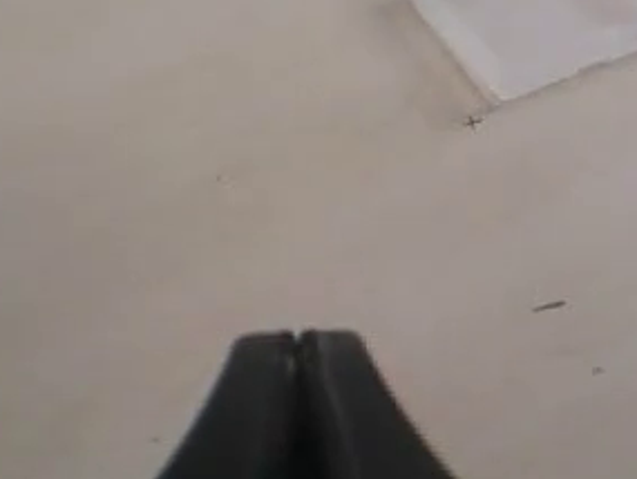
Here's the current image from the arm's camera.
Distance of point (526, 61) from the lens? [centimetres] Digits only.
54.1

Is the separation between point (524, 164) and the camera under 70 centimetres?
Yep

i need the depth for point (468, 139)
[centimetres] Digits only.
51.0

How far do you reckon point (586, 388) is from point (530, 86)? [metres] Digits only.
0.164

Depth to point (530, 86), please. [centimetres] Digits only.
52.9

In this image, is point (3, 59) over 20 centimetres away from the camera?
Yep

